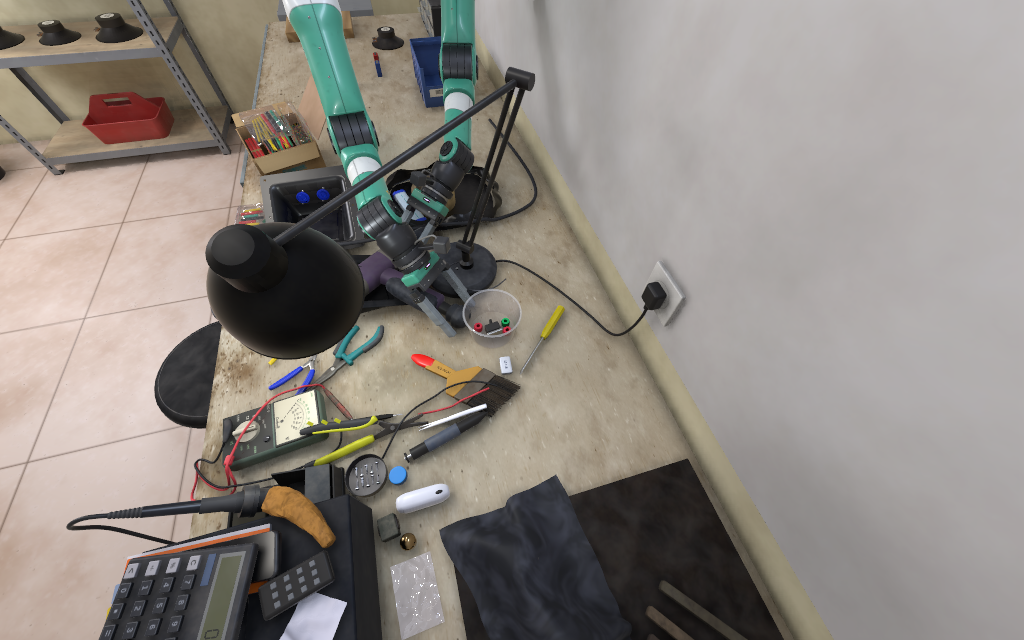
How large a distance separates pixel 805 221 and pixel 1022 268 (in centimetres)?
16.0

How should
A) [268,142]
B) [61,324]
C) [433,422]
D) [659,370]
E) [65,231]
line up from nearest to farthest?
1. [433,422]
2. [659,370]
3. [268,142]
4. [61,324]
5. [65,231]

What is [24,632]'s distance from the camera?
1.059 m

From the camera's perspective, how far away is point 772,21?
1.278 feet

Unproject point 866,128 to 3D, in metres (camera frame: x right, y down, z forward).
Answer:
(0.305, -0.165, 0.331)

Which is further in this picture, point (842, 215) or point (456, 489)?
point (456, 489)

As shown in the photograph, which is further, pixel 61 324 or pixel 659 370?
pixel 61 324

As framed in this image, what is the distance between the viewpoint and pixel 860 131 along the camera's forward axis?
0.336m

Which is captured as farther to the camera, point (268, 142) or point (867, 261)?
point (268, 142)

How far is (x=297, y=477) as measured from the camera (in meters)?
0.605

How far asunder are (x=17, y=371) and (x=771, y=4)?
8.167ft

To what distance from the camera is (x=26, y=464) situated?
4.271 feet

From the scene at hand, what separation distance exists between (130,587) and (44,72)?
3183mm

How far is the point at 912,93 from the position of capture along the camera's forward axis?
29.7 cm

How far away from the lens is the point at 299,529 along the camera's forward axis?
487 millimetres

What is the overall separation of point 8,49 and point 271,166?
209.4 cm

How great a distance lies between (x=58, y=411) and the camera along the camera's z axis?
1.407 m

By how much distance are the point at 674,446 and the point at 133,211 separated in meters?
2.745

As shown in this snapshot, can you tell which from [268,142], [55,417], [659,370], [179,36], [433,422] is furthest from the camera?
[179,36]

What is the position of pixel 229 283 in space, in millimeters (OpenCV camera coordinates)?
(-297, -38, 405)

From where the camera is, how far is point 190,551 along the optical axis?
1.448 ft

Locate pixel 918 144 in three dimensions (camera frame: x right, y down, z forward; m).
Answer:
(0.317, -0.137, 0.300)

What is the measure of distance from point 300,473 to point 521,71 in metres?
0.672
